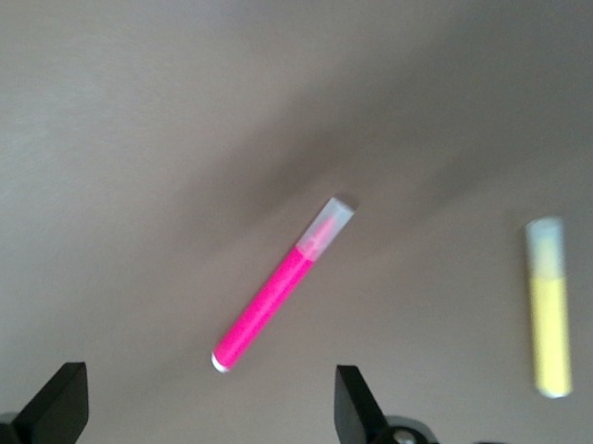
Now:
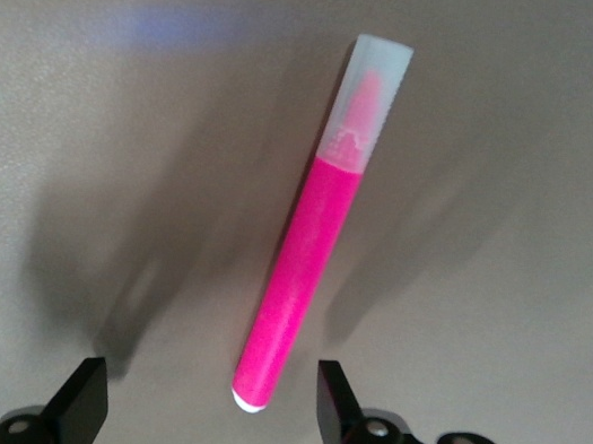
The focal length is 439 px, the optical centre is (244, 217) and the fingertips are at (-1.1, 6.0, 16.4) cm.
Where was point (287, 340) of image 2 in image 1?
[255, 332]
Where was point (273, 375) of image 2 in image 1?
[244, 350]
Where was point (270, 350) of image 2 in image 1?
[242, 336]
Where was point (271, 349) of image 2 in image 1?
[243, 335]
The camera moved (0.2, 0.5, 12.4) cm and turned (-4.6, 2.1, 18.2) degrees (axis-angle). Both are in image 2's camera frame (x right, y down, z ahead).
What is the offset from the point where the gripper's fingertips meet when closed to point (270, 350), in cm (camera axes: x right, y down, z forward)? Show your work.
Match in image 1: (242, 336)
Lens distortion: small
Corrected for the turn = (242, 336) rotated by (4.6, -2.1, -18.2) degrees = (257, 297)
Disparity in y = 297 - 350 = -53 px
Pixels from centre = 297 - 217 = 80 px
Depth = (focal length · move down - pixels from centre · move ahead) / disparity = (439 · 0.5 - 80 · 12.4) / (-53) = (219.5 - 992) / (-53) = -772.5 / (-53) = 14.6 cm
Right of the camera = (x - centre x) · depth / focal length = (270 - 244) · 14.6 / 439 = 0.9 cm
Down from the camera = (y - centre y) · depth / focal length = (350 - 217) · 14.6 / 439 = 4.4 cm
Offset = (right, down, depth) - fingertips = (0.9, 4.4, 14.6) - (-1.1, 6.0, 16.4) = (2.0, -1.6, -1.8) cm
Would the fingertips close on that exact spot? maybe
